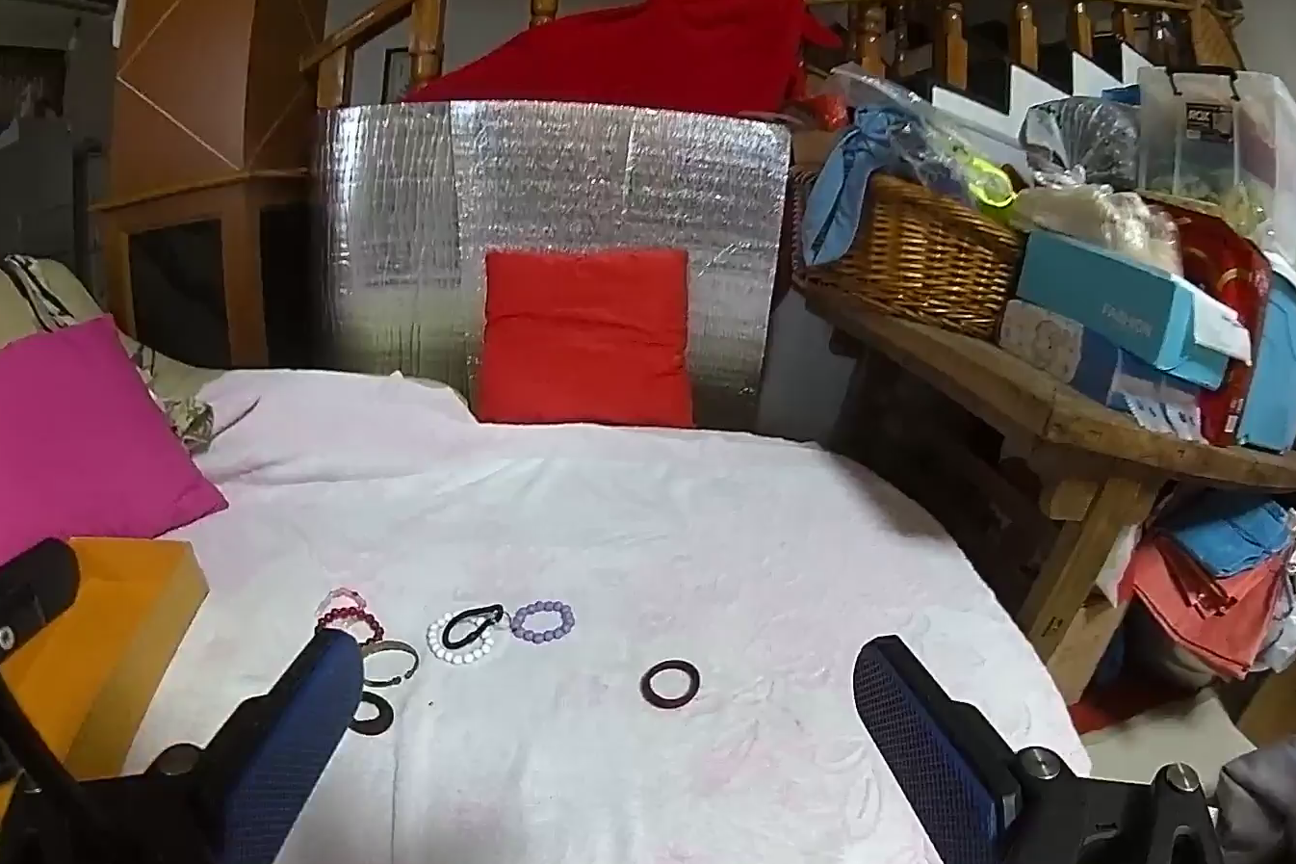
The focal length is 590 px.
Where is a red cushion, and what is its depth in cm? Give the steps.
Pixel: (585, 332)
Edge pixels: (484, 338), (686, 338)
Size in pixels = 686 − 484 = 202 px
True size ≈ 38.1 cm
Distance = focal length × true size ÷ size in pixels = 590 × 38.1 ÷ 202 = 111.3 cm
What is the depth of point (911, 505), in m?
0.79
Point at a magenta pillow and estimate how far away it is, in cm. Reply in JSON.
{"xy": [120, 475], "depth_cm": 54.5}
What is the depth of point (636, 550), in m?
0.64
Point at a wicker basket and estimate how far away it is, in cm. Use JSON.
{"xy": [933, 262], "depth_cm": 73.9}
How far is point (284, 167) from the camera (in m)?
0.97
